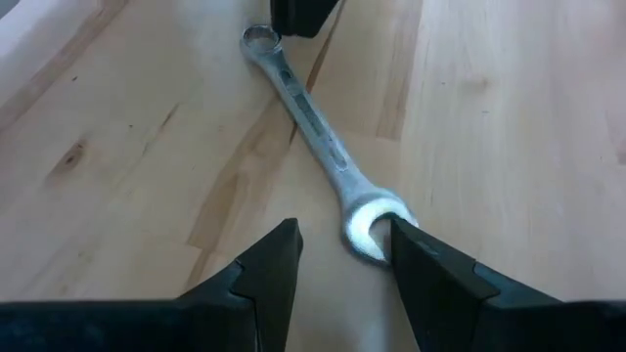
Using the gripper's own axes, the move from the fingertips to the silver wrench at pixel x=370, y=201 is 10 mm to the right, 7 mm up and 11 mm forward.
